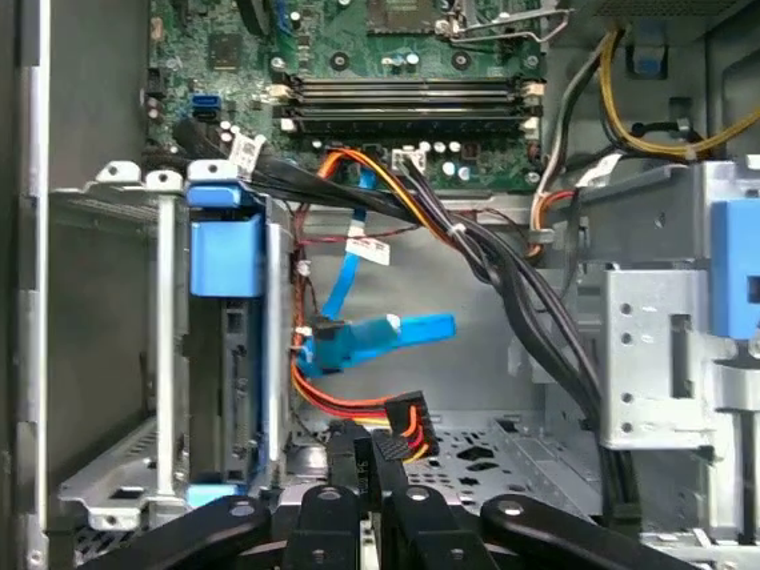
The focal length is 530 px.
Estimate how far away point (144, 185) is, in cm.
19.1
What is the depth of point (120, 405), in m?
0.287
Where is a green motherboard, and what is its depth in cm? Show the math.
Position in the image: (355, 0)
Edges: (151, 61), (540, 61)
Apparent size = 540 - 151 = 389 px
Physical size ≈ 24.1 cm
Depth = focal length · physical size / apparent size = 530 · 24.1 / 389 = 32.8 cm
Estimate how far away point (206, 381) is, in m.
0.191
